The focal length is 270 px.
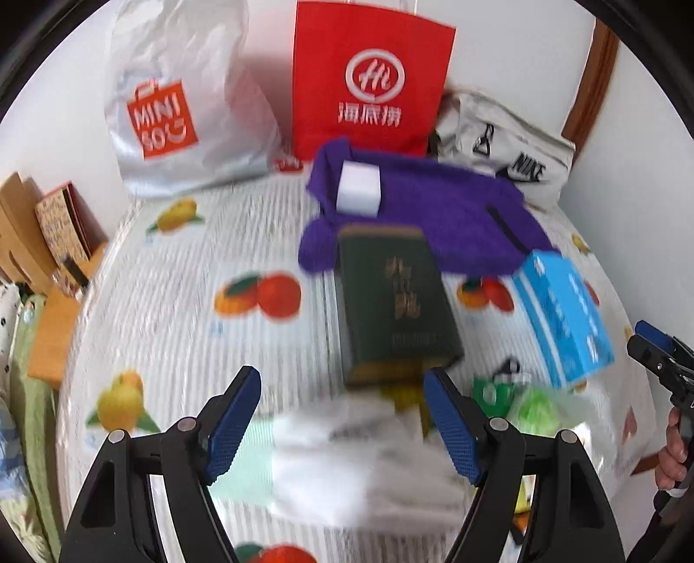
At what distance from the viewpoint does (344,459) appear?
171mm

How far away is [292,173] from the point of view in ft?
1.18

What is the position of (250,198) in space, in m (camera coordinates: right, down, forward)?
(-0.121, -0.135, 0.318)

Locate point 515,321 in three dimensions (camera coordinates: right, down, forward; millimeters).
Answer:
(198, 23, 259)

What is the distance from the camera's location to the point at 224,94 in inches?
7.91

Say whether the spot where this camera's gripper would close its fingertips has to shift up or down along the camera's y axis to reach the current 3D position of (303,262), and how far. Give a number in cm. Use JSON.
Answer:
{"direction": "up", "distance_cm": 7.2}

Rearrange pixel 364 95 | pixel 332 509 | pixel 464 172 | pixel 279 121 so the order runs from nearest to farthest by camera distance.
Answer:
pixel 332 509 < pixel 364 95 < pixel 279 121 < pixel 464 172

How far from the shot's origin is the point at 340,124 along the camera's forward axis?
336 millimetres

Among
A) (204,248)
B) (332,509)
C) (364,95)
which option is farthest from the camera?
(364,95)

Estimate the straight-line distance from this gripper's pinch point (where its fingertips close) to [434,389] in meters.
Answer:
0.05

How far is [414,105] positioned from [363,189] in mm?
188

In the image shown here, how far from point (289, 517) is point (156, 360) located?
170 mm

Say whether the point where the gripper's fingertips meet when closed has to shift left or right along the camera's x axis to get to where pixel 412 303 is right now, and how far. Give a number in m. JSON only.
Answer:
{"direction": "right", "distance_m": 0.048}

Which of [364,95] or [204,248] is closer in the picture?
[204,248]

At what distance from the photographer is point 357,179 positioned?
0.30 metres

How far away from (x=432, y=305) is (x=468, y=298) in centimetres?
11.7

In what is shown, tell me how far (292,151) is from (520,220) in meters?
0.38

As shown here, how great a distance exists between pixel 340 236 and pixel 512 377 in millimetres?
214

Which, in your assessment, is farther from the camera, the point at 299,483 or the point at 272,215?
the point at 272,215

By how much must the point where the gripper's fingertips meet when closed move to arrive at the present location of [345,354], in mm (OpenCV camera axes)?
(3, 3, 55)

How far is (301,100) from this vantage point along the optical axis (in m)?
0.30

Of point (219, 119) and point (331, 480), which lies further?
point (219, 119)

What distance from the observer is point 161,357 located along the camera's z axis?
0.635 ft

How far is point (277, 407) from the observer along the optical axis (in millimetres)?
188

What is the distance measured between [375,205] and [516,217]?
0.25 m

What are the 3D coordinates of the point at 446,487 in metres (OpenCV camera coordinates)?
(0.081, 0.144, 0.157)

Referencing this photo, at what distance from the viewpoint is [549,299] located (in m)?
0.23
